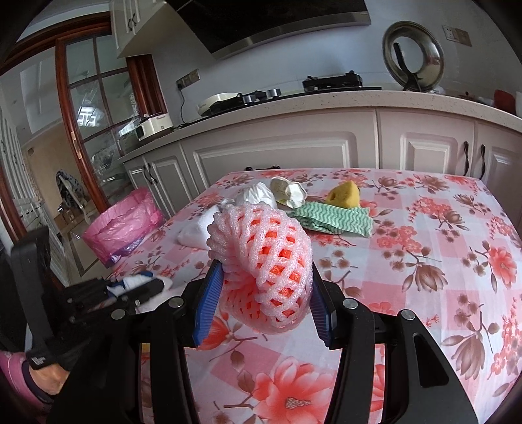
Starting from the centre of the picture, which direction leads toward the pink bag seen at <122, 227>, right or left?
Left.
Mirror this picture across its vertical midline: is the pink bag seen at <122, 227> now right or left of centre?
Right.
